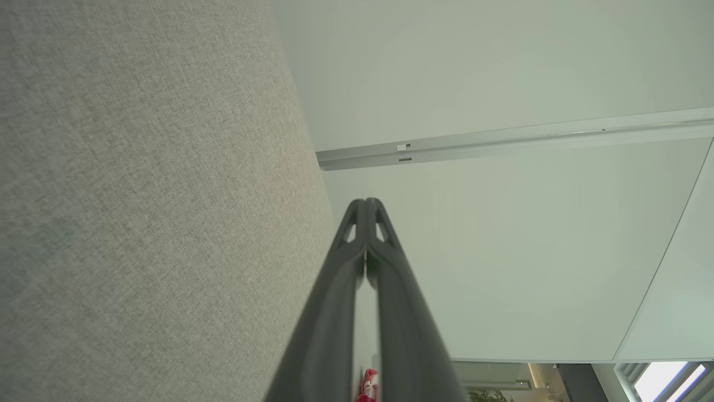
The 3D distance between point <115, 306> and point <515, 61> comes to 69 cm.
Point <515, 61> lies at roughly 54 cm from the camera.
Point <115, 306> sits 13 cm from the camera.
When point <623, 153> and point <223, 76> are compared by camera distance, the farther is point <623, 153>.
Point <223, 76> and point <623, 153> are 80 cm apart.
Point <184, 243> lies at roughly 17 cm from the camera.
